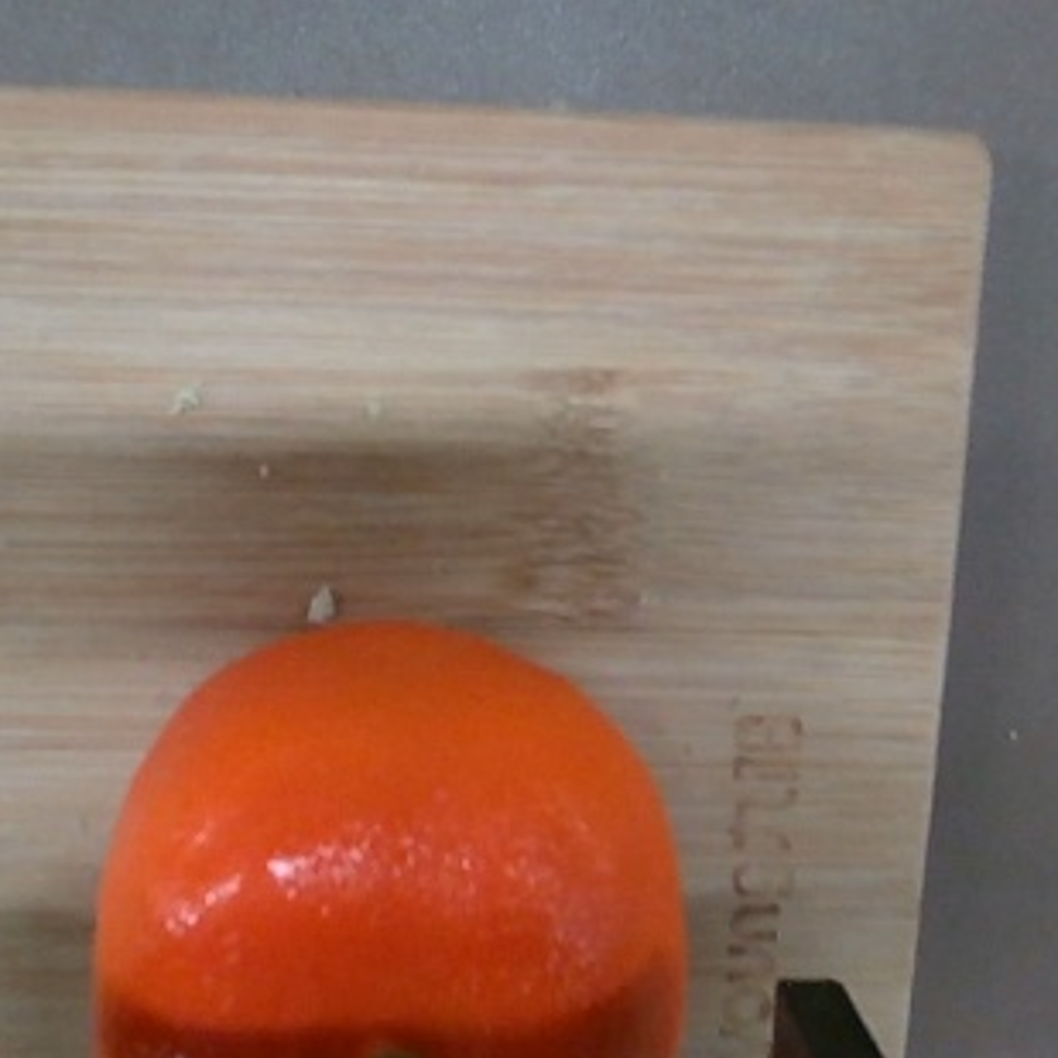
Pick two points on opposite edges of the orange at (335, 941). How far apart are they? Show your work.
Actual size: about 6.8 cm
Edge pixels: (97, 941), (686, 941)
Size in the image = 686 - 97 = 589 px
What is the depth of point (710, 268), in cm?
18.3
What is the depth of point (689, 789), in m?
0.196
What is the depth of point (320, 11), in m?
0.187
